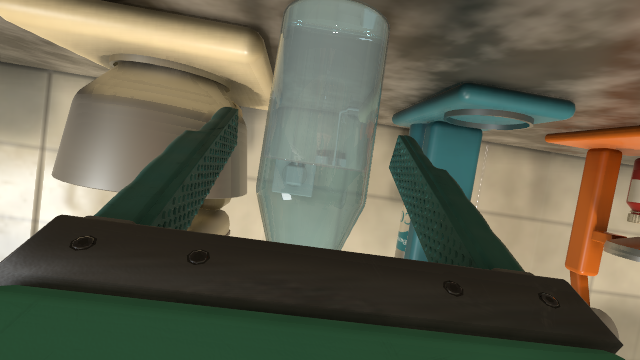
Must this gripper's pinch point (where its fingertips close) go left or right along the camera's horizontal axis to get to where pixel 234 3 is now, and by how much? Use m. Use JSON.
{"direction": "left", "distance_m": 0.055}

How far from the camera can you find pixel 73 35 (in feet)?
0.824

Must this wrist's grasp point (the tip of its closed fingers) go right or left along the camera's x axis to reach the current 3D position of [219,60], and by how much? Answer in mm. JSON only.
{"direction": "left", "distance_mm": 79}

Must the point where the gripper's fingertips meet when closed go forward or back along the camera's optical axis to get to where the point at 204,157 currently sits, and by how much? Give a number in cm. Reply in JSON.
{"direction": "back", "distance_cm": 6.8}

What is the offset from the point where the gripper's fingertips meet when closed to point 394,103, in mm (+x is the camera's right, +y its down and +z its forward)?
(107, -82, 249)

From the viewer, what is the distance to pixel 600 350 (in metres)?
0.068

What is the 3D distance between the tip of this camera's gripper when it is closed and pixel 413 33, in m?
0.100

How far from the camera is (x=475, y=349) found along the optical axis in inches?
2.41

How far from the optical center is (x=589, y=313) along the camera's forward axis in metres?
0.076

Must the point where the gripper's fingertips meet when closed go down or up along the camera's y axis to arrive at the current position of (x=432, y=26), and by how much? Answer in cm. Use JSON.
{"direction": "up", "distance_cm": 7.2}

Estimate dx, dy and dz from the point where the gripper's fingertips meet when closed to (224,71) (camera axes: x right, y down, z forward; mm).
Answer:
(-85, -73, 88)

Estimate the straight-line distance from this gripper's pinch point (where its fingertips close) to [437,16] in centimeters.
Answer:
10.2

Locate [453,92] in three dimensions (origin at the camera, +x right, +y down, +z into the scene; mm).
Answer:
(131, -86, 317)

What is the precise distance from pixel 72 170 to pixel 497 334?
1.012 ft

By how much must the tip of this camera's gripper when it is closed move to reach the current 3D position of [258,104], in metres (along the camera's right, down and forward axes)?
(-0.087, -0.083, 0.263)

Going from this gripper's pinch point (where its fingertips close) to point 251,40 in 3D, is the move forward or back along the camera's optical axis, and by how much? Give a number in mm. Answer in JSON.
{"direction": "forward", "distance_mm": 40}

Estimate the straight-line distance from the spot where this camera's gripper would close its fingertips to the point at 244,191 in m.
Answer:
0.162

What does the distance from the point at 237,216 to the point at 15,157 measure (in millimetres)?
441

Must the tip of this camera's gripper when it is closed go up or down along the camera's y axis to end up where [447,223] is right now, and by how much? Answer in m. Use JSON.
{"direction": "down", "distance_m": 0.043}

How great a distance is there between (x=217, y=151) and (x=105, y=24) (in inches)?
6.60
